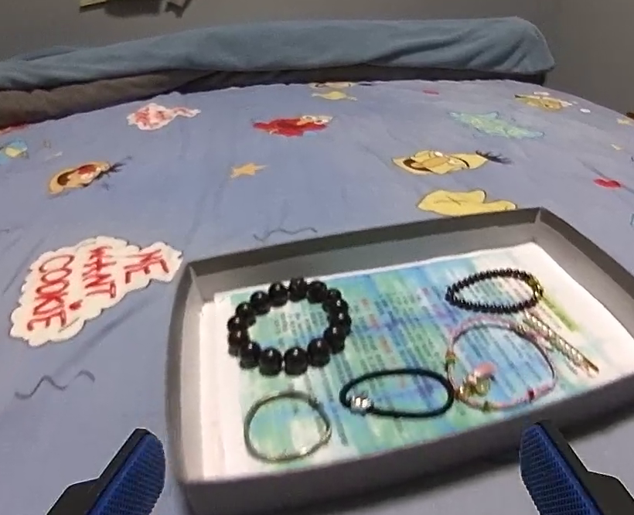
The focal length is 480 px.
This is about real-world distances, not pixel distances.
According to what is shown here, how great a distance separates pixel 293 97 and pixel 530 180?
58.2 cm

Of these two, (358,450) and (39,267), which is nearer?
(358,450)

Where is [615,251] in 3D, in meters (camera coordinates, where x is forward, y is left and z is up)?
(0.379, -0.274, 0.011)

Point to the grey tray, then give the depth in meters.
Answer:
(615,395), 0.207 meters

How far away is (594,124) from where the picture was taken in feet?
2.595

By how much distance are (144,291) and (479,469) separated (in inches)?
10.90

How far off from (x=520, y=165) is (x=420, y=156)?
0.135 meters

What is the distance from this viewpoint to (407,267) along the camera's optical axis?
14.55 inches

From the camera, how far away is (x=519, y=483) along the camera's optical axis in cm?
19.5

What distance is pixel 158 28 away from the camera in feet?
6.507

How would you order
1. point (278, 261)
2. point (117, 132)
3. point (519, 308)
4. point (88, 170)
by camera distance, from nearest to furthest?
point (519, 308)
point (278, 261)
point (88, 170)
point (117, 132)

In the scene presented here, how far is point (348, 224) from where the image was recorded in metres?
0.438

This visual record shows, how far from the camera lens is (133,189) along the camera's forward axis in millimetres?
557

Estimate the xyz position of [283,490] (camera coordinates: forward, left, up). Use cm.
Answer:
(18.4, 1.5, -9.8)

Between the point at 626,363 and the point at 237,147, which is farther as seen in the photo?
the point at 237,147

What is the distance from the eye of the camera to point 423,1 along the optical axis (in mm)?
2159

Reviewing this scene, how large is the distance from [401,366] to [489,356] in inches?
2.23

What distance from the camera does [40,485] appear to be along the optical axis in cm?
20.4
